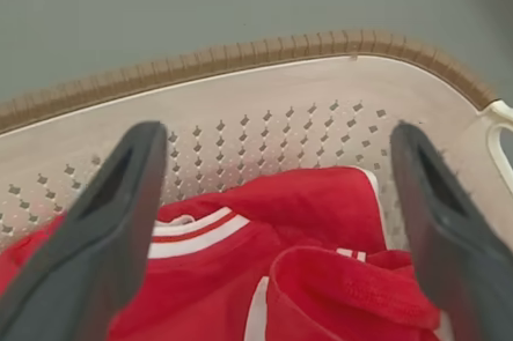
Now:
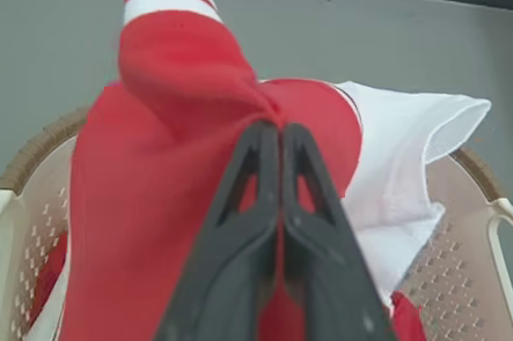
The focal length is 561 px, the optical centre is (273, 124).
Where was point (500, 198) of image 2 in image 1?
[493, 102]
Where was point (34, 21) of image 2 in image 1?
out of view
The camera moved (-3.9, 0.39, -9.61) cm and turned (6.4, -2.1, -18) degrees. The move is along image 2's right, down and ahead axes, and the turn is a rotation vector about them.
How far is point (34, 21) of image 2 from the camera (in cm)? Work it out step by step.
Match in image 1: out of view, so can't triangulate
Depth ~ 48.6 cm
